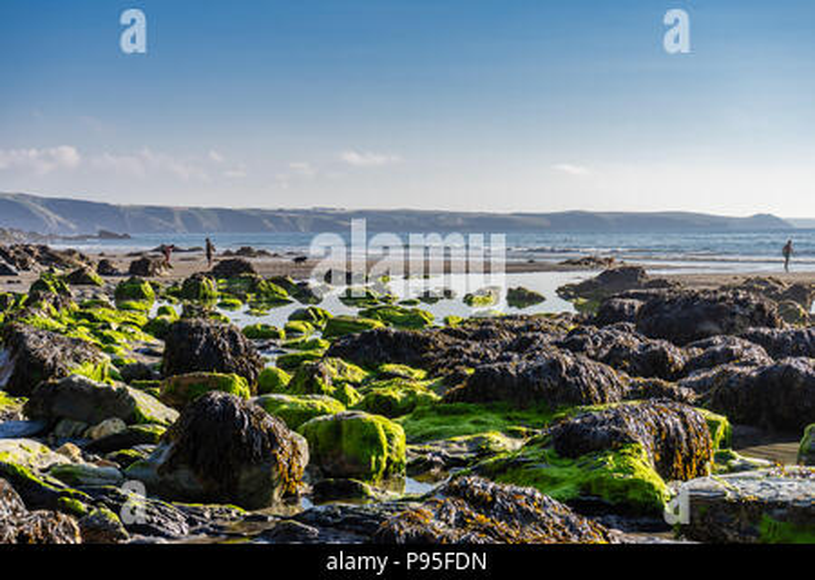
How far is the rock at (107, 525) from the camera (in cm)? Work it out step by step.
Opposite edges: (80, 533), (129, 533)
True size ≈ 30.6 cm
Size in the image = 129 − 80 = 49 px
Focal length ≈ 760 px
Distance = focal length × true size / size in the image = 760 × 30.6 / 49 = 474.6 cm
